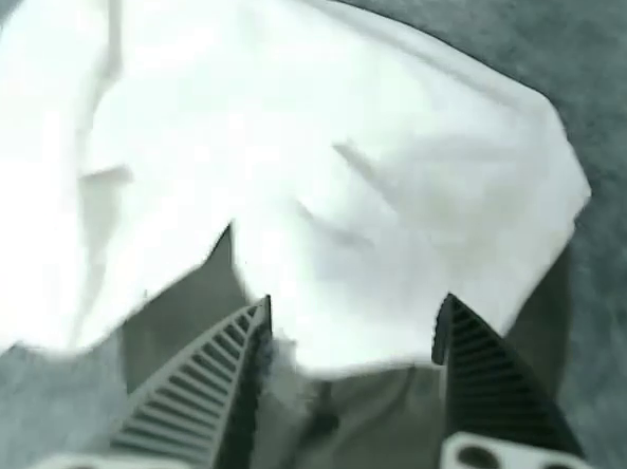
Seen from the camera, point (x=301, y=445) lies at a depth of 172 millimeters.
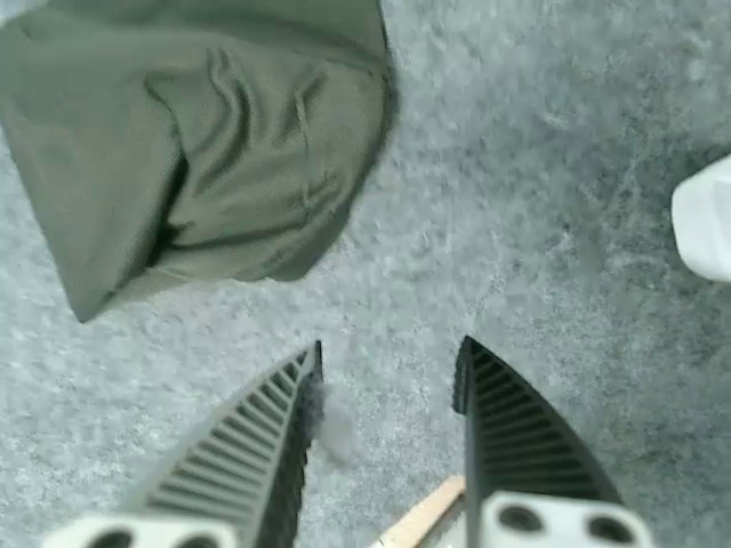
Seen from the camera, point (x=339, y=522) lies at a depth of 263 millimeters.
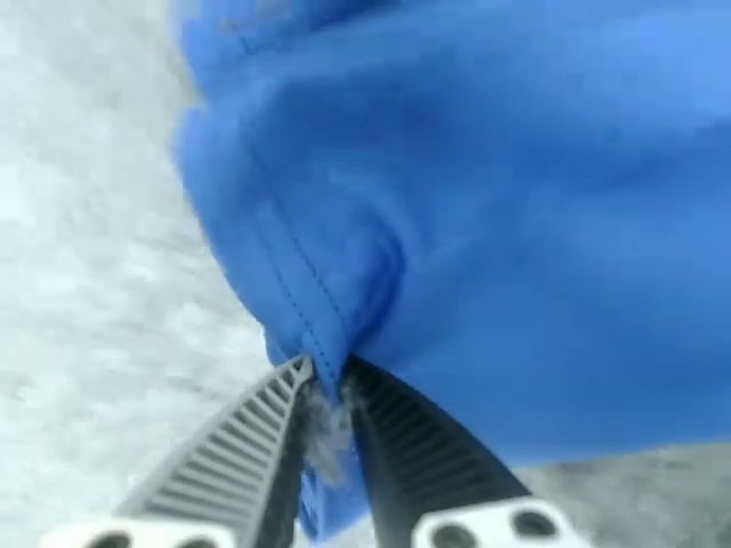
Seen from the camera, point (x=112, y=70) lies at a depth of 153 millimeters.
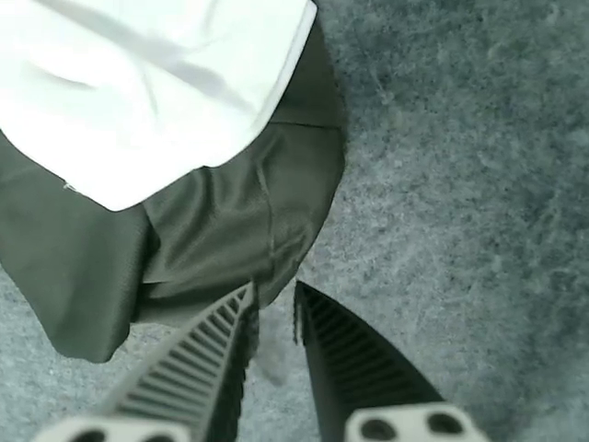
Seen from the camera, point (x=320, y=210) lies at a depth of 180 millimeters.
